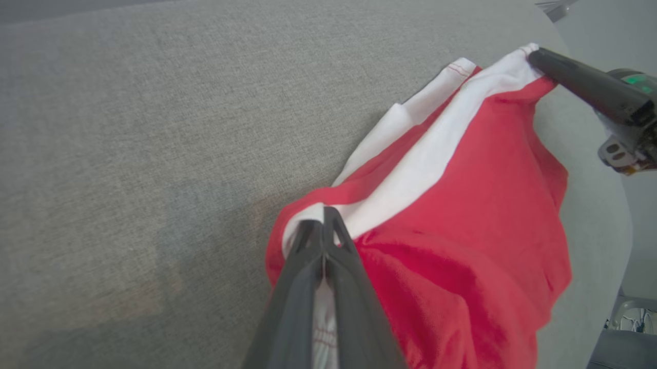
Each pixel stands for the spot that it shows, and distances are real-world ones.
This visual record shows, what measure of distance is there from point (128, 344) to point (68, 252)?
4.2cm

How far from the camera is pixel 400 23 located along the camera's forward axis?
0.225 meters

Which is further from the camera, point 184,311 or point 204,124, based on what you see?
point 204,124

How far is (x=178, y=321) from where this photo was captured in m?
0.104

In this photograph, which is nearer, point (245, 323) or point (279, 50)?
point (245, 323)

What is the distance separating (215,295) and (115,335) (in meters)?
0.038

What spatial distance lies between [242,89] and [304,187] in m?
0.066

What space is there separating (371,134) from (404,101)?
59mm

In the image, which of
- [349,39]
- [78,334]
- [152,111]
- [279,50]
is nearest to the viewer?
[78,334]

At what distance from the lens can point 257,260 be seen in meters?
0.123

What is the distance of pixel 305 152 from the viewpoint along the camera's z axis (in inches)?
5.89

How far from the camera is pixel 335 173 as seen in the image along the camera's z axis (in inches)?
6.12

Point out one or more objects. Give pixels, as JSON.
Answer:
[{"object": "white band", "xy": [437, 148]}]

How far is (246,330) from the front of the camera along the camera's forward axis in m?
0.115

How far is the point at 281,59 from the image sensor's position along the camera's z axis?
15.8 cm

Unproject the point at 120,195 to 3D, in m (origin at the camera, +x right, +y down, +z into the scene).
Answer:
(-0.088, -0.001, 0.104)

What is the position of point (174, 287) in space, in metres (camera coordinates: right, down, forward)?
(-0.066, 0.039, 0.105)

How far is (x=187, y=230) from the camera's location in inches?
4.42
